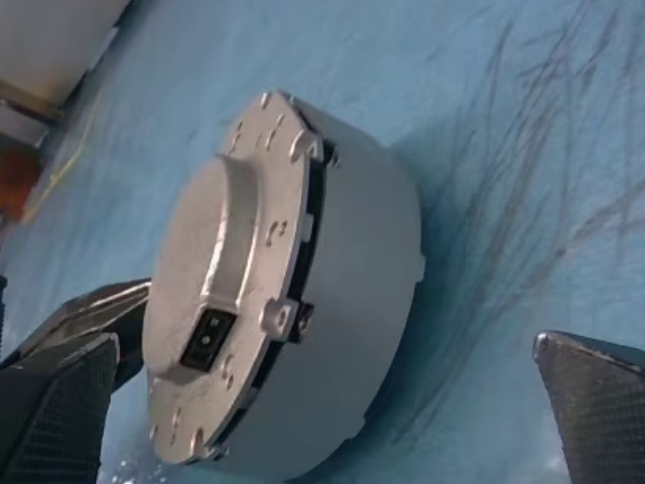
> Which of the two, the surface at (x=191, y=270) or the surface at (x=63, y=101), is further from the camera?
The surface at (x=63, y=101)
> In this picture, how far from the camera is the surface at (x=459, y=418) (inches)?
Around 5.0 inches
> please estimate depth for the surface at (x=483, y=178)
Report lengths in inches.
Around 5.8 inches
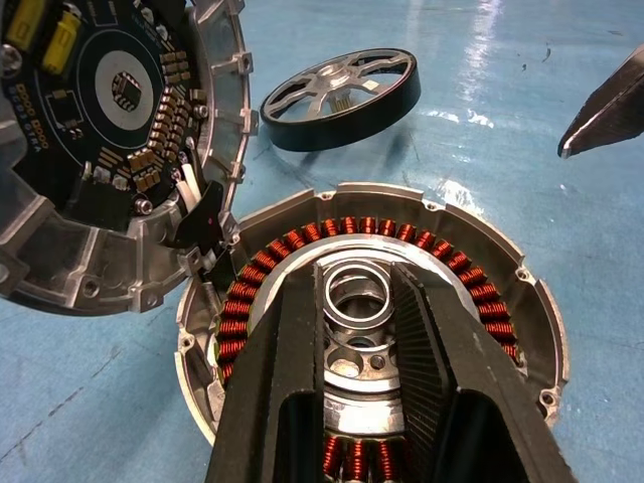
> Which of the two, the surface at (x=337, y=450) or the surface at (x=586, y=405), is further from the camera?
The surface at (x=586, y=405)
> In this picture, how far from the camera is the surface at (x=476, y=83) (inches)?
Around 10.1 inches
> please estimate depth for the surface at (x=625, y=205)
Report lengths in inches.
Around 6.6 inches
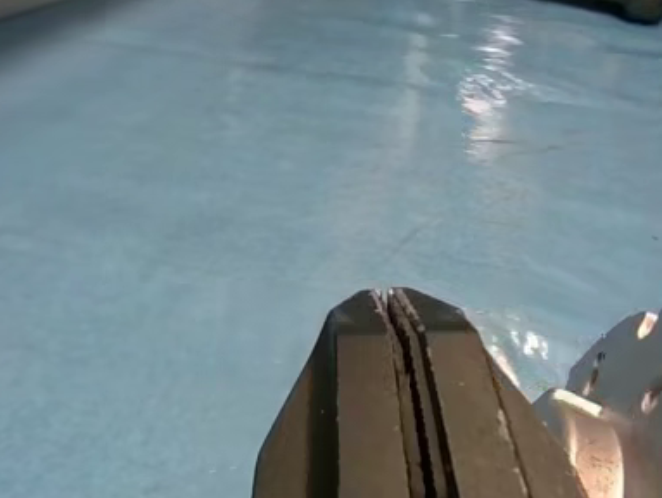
> Which of the two, the surface at (x=611, y=457) or the surface at (x=47, y=443), is further from the camera?
The surface at (x=47, y=443)
> In this picture, how far from the camera is the surface at (x=220, y=244) (inches)?
Around 12.3 inches
> please estimate depth for the surface at (x=168, y=300)
Report lengths in inches.
Around 10.9 inches
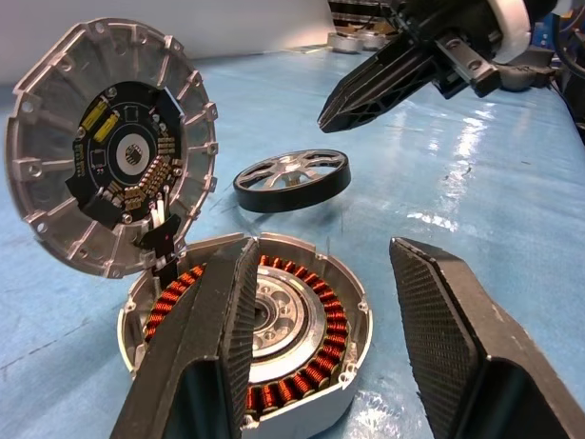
> Which of the two, the surface at (x=512, y=19) or the surface at (x=389, y=10), is further from the camera?
The surface at (x=389, y=10)
> In this picture, how far from the camera is the surface at (x=451, y=49) (inches)?
Around 7.4 inches
> please estimate depth for the surface at (x=421, y=76)
Report lengths in inches.
Around 8.1 inches
